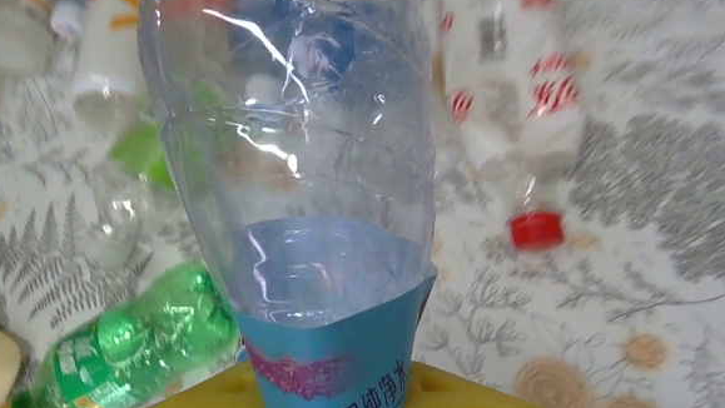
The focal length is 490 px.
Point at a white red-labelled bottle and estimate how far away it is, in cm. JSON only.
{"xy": [510, 83], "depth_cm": 31.7}
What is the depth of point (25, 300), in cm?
37.1
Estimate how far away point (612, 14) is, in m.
0.34
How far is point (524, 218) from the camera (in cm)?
28.2
